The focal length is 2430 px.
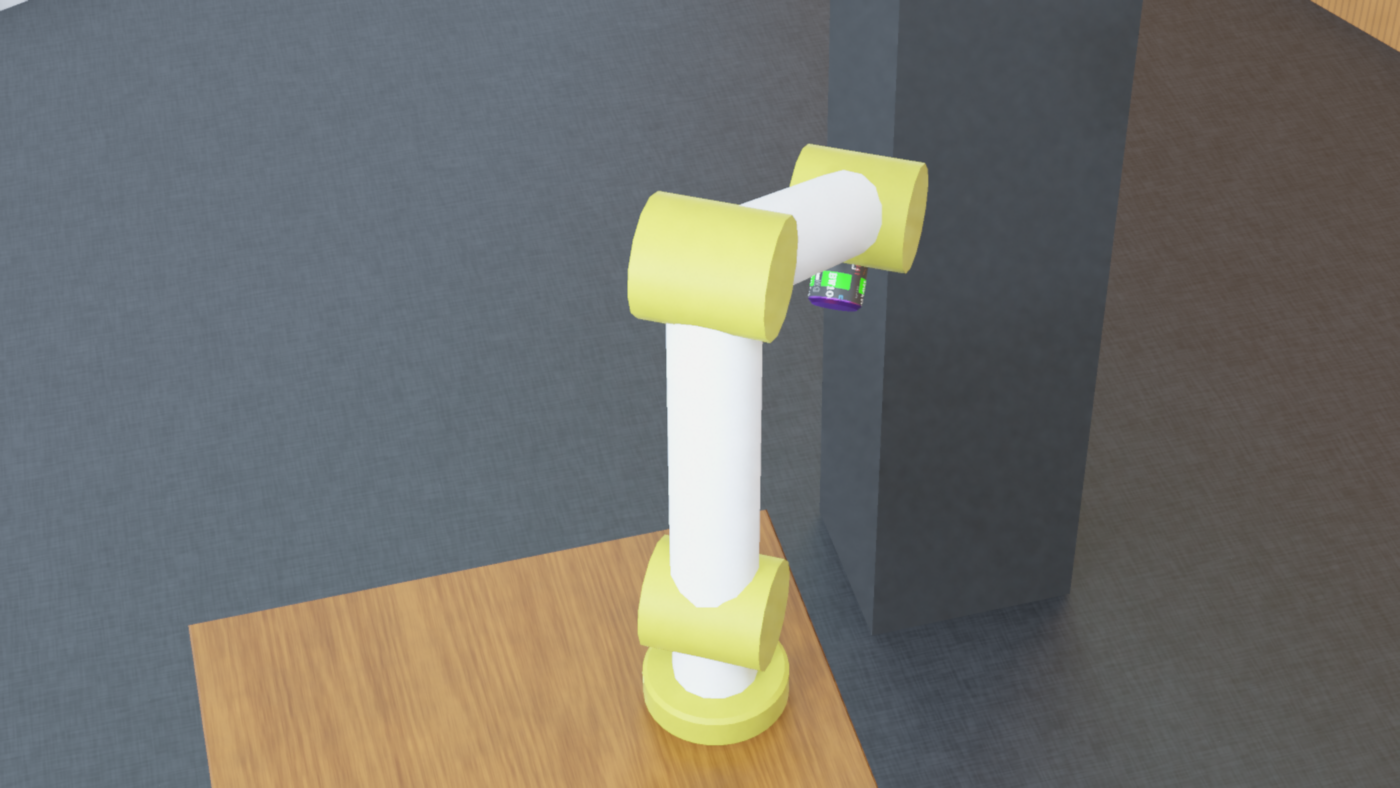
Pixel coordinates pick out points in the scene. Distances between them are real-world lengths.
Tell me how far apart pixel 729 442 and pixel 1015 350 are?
1.289 meters

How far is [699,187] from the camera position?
4.260m

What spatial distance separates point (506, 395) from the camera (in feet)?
12.696

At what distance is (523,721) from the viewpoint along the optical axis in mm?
2165

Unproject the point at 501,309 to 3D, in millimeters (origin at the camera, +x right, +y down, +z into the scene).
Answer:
(-329, -140, 4026)

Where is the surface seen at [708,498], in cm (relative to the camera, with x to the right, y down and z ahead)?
(0.7, 8.5, 197.9)

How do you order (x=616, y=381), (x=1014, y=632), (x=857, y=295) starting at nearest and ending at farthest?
1. (x=857, y=295)
2. (x=1014, y=632)
3. (x=616, y=381)

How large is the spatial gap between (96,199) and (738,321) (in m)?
2.676

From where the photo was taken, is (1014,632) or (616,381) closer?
(1014,632)

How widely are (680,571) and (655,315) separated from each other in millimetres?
280

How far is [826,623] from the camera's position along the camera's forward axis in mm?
3498

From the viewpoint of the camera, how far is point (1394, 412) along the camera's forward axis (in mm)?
3802

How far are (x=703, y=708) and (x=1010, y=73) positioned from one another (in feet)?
3.438

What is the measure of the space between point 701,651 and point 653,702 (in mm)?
92

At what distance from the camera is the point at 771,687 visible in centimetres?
214.3

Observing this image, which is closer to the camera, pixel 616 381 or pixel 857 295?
pixel 857 295

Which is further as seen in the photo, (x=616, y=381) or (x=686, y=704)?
(x=616, y=381)

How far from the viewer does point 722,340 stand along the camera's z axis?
1874 mm

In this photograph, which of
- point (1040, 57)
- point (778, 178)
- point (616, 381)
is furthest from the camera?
point (778, 178)

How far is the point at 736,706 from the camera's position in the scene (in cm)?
212.8

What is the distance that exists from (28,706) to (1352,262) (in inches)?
88.22

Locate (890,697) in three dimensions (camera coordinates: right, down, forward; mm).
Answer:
(266, 424, 3393)

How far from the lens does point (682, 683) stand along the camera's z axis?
2.144m
